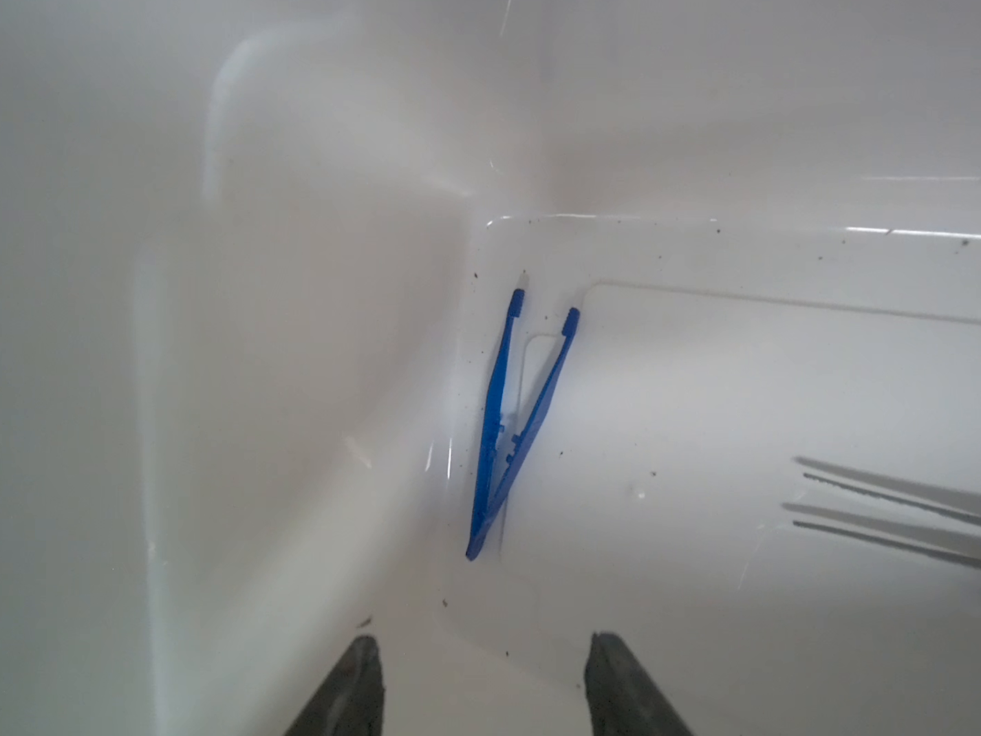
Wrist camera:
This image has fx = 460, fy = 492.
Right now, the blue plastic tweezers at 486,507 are 0.105 metres from the gripper tips.
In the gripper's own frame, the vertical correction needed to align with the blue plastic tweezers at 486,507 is 0.040 metres down.
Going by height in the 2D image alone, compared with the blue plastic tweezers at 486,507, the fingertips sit lower.
